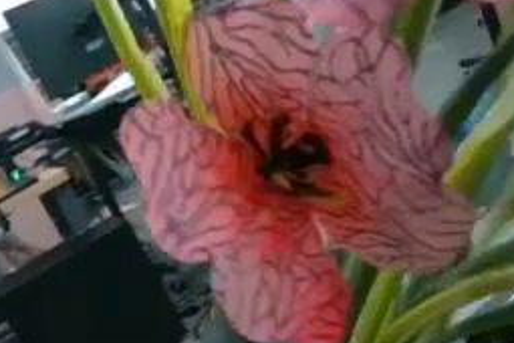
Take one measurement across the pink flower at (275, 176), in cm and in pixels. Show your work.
Real span: about 3.7 cm
Endpoints: (170, 253), (410, 78)
Span in the image = sqrt((410 - 170)^2 + (253 - 78)^2) = 297 px
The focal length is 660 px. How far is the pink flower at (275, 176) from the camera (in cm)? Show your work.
Depth = focal length * real span / span in the image = 660 * 3.7 / 297 = 8.2 cm
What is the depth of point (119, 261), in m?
2.561
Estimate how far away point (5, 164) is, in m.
2.983
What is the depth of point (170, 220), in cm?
8.5
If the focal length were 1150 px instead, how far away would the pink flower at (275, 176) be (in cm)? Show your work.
Depth = focal length * real span / span in the image = 1150 * 3.7 / 297 = 14.3 cm
